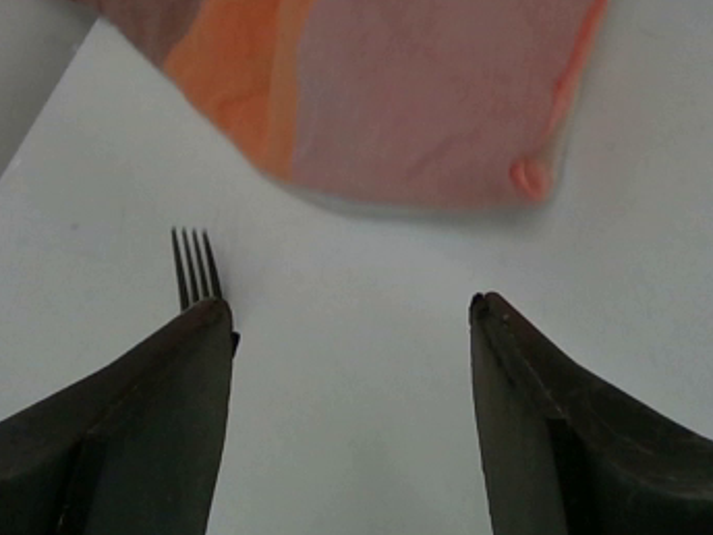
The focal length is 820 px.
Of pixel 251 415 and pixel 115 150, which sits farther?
pixel 115 150

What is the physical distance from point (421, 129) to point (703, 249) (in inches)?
3.51

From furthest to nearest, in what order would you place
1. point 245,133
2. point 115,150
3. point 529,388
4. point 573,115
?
point 115,150, point 245,133, point 573,115, point 529,388

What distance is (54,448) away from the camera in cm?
8.3

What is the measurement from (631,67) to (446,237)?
79mm

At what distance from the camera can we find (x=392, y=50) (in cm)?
26.2

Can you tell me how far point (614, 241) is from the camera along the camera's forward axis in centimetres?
23.9

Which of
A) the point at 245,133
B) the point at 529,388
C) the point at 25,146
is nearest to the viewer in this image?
the point at 529,388

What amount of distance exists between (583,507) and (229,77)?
294mm

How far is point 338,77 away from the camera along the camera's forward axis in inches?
10.81

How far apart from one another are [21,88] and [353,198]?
246 millimetres

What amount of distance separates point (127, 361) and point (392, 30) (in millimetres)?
183

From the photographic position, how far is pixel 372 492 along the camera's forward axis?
0.872 ft

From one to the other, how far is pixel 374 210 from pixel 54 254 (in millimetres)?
176

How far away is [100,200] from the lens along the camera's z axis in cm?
37.6

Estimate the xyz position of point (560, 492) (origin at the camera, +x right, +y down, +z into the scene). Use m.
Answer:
(0.019, 0.021, 0.078)

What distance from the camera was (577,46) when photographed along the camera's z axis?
22.9 cm

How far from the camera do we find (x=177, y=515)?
110 mm

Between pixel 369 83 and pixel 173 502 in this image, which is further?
pixel 369 83

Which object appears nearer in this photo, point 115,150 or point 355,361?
point 355,361

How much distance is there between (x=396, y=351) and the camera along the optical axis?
0.272 metres

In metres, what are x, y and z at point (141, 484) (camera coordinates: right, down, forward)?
(-0.024, 0.024, 0.095)

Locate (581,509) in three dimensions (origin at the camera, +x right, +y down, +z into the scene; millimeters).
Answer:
(19, 20, 70)
